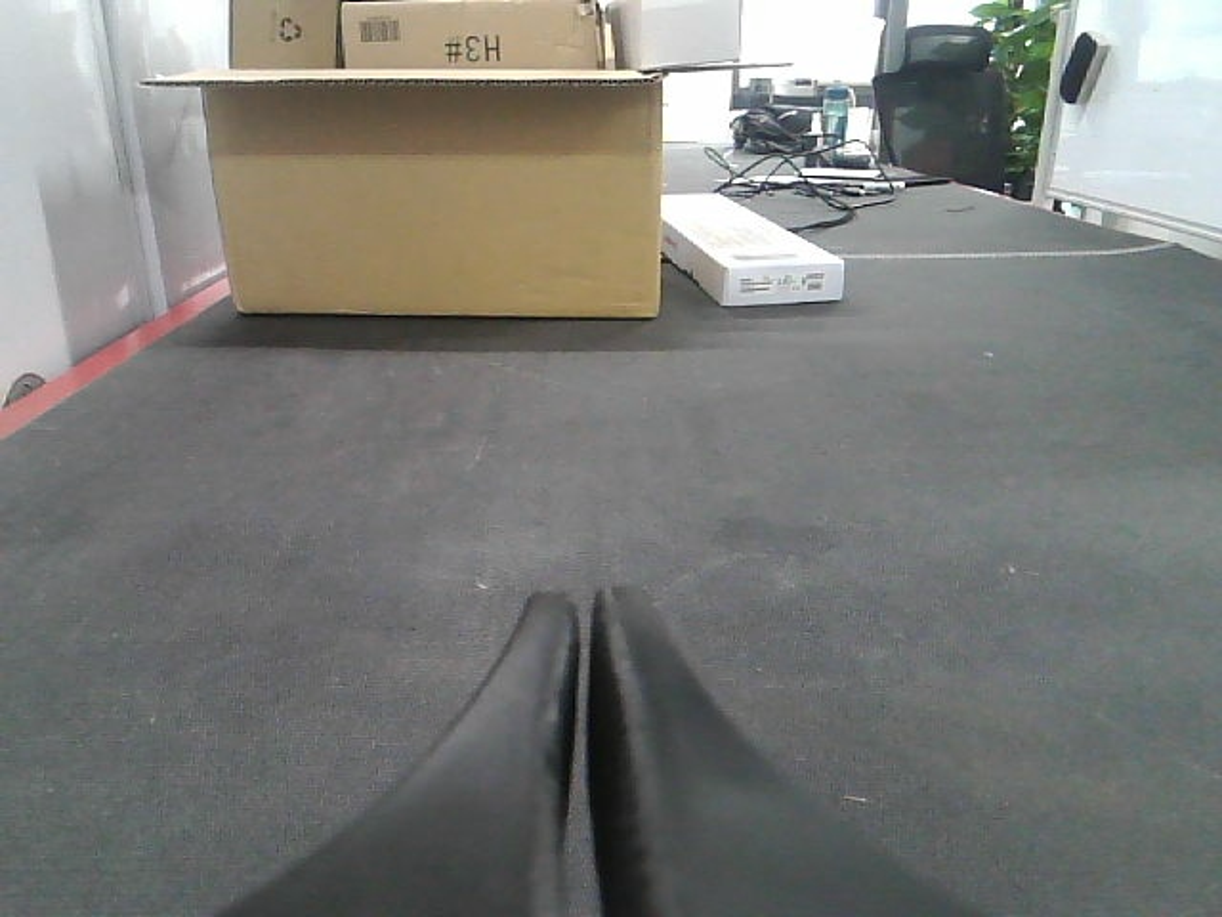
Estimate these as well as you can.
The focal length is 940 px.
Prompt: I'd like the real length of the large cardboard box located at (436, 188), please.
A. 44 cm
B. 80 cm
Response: A.

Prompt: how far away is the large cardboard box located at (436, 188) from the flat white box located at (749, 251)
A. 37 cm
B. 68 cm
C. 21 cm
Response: A.

